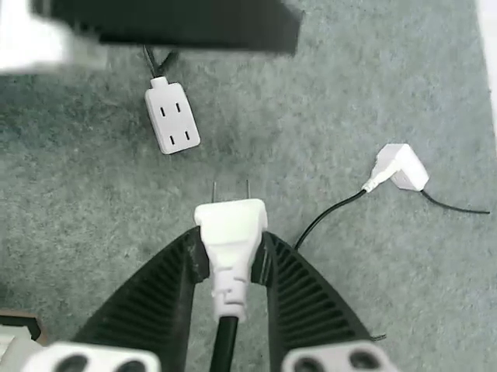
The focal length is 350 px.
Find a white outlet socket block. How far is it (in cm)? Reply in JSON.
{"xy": [172, 118], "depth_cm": 26.4}
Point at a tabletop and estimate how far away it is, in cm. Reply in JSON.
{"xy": [349, 93], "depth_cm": 33.6}
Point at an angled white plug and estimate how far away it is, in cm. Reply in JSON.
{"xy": [401, 166], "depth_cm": 32.9}
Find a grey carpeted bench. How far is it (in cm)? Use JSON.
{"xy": [86, 201], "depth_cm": 26.4}
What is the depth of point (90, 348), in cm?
7.5
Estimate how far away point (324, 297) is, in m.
0.095
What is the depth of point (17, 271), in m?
0.252
